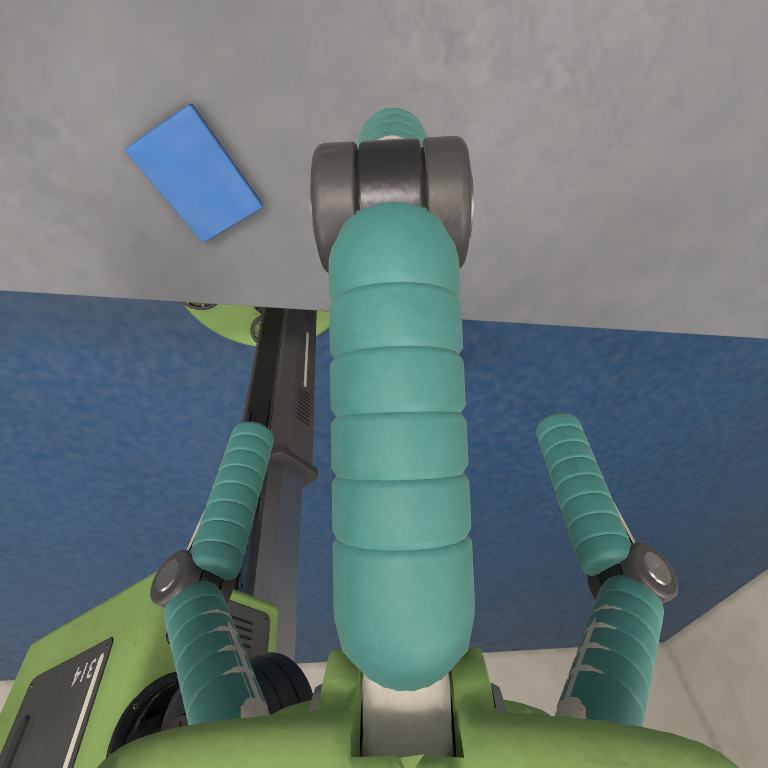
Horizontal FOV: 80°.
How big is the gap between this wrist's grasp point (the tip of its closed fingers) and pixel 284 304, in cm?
53.3

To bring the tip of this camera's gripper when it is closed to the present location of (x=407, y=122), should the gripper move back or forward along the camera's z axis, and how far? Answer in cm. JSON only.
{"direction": "back", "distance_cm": 5.3}

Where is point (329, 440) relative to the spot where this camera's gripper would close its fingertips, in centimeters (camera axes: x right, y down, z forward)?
(-25.7, 26.8, 198.1)

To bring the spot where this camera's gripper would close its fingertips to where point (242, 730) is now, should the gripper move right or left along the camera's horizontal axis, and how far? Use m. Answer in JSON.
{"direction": "left", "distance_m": 0.017}

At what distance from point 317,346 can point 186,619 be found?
167.2cm

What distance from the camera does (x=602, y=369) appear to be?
1.974 metres

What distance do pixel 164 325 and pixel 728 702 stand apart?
5228 mm

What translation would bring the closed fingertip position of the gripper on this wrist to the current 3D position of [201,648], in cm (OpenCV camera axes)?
(-4.3, 6.2, -3.7)

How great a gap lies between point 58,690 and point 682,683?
5.592m

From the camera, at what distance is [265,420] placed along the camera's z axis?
90.3 cm

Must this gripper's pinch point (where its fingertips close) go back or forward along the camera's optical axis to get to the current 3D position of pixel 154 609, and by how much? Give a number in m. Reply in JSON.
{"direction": "forward", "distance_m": 0.306}

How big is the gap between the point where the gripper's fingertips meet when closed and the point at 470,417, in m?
2.012

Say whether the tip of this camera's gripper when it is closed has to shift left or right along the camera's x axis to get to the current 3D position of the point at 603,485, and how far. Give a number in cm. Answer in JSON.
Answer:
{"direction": "right", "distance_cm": 5.6}

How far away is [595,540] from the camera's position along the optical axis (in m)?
0.114

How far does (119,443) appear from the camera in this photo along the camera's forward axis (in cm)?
199.9

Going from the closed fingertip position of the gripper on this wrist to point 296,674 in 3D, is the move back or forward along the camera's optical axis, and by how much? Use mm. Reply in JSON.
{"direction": "forward", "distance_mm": 249}

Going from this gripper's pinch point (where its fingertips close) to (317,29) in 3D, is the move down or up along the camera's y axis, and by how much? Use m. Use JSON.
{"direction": "up", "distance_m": 0.334}

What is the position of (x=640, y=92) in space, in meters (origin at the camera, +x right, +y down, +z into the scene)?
(0.281, -0.319, 0.501)

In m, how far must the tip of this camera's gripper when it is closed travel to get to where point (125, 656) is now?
0.454

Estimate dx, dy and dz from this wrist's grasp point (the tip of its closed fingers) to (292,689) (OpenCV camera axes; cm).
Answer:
(-7.8, 25.2, 23.4)
